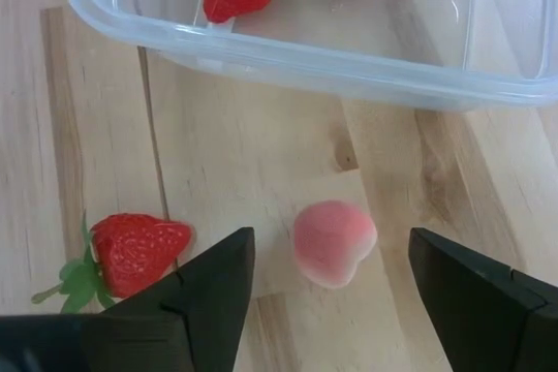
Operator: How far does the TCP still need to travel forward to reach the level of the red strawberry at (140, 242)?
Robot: 0.9 cm
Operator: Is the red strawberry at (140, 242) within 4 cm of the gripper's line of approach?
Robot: no
